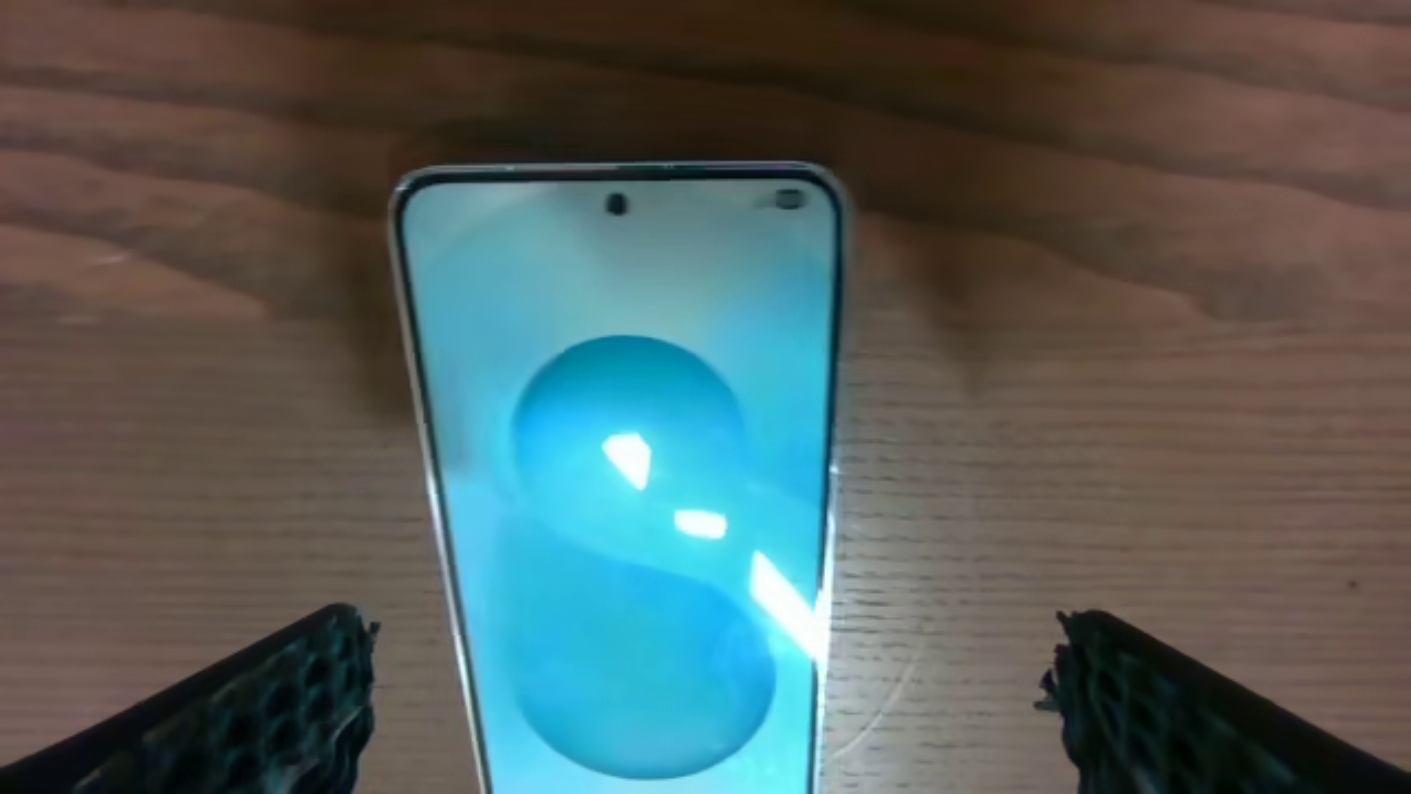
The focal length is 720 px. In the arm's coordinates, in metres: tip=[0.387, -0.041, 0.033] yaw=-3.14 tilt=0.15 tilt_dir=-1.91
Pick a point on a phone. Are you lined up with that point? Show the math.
Phone: at (620, 290)
Going straight down, the gripper lands at: (697, 533)
Gap right in the image ~ -0.012 m
Gap up in the image ~ 0.042 m
Image right, in the arm's axes = (cos(yaw), sin(yaw)) = (cos(-3.14), sin(-3.14)) = (-1.000, -0.002)
Image up, in the arm's axes = (-sin(yaw), cos(yaw)) = (0.002, -1.000)
Move = gap right * image right + gap up * image up = -0.012 * (-1.000, -0.002) + 0.042 * (0.002, -1.000) = (0.012, -0.042) m
New position = tip + move = (0.387, -0.041) + (0.012, -0.042) = (0.399, -0.083) m
Length of the move = sqrt(0.012**2 + (-0.042)**2) = 0.044 m
Lined up (within 0.02 m)? 0.044 >= 0.02, so no
